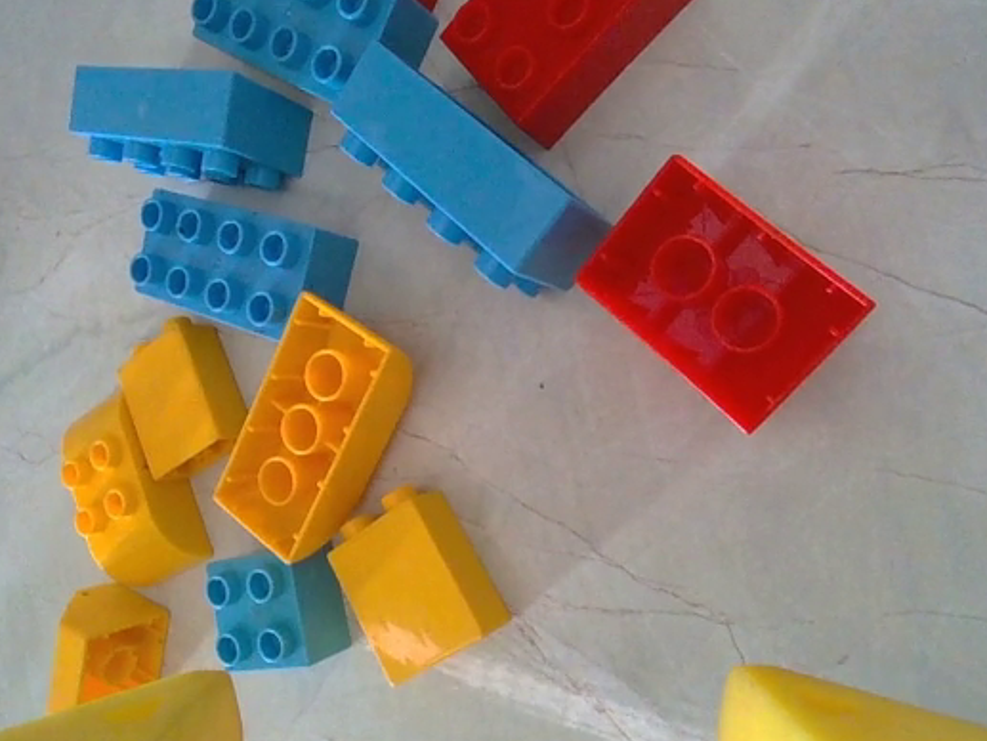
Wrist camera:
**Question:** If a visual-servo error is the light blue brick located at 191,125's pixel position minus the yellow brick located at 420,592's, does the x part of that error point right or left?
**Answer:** left

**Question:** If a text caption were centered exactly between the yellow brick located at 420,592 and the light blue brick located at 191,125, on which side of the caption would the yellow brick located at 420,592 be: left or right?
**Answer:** right

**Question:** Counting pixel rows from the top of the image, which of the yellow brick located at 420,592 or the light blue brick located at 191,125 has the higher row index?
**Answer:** the yellow brick

